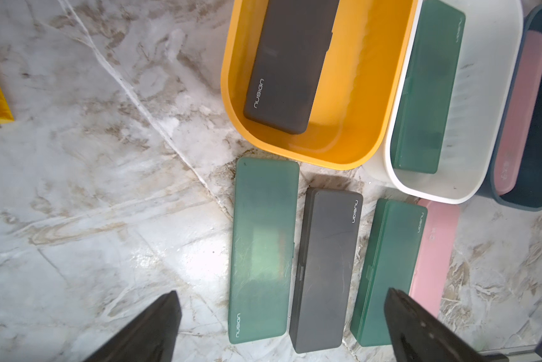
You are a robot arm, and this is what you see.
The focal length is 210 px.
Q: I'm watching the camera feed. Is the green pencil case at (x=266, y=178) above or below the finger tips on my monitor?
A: Above.
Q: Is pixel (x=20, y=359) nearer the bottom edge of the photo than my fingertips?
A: Yep.
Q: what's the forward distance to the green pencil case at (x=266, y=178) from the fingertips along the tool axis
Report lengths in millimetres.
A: 141
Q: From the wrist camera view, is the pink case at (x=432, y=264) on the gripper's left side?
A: Nope.
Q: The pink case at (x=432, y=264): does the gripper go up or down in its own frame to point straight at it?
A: down
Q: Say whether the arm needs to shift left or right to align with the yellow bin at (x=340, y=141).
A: right
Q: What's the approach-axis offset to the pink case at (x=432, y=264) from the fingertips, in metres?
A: 0.173
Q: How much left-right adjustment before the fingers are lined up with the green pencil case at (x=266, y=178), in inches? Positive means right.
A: -0.7
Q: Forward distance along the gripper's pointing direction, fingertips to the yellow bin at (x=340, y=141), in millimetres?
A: 186
